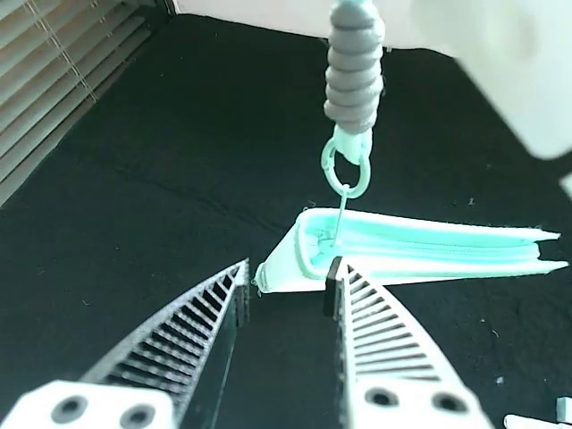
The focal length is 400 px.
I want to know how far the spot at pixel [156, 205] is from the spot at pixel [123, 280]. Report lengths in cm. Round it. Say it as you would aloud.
nine centimetres

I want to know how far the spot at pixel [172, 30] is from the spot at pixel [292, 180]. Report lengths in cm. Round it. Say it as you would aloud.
thirty-eight centimetres

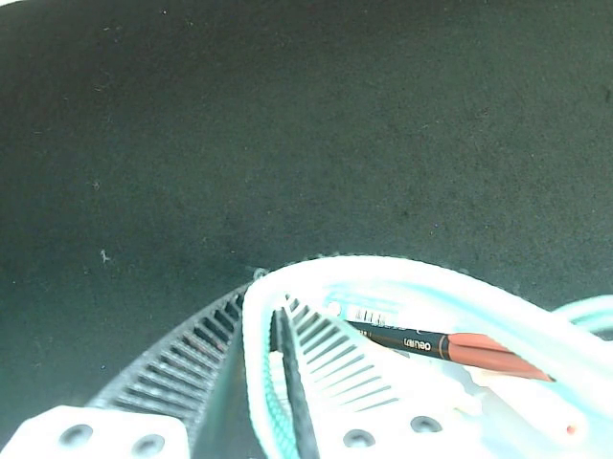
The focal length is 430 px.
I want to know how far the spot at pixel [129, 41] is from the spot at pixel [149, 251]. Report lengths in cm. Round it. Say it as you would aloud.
twelve centimetres

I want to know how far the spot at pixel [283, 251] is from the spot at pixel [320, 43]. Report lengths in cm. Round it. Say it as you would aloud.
twelve centimetres

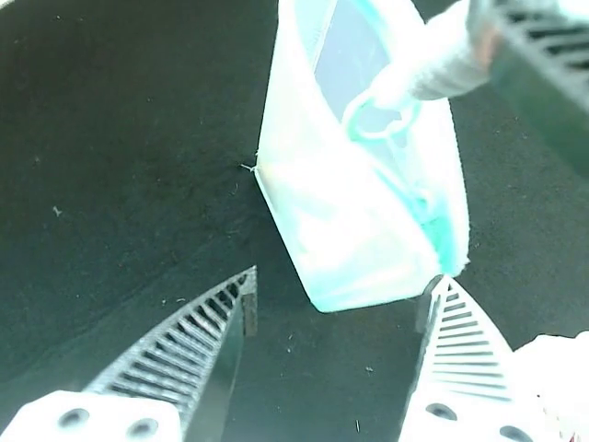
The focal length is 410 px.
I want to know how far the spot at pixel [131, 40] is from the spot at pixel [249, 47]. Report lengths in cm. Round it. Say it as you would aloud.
eleven centimetres

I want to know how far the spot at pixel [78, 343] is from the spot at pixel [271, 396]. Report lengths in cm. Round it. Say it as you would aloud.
sixteen centimetres

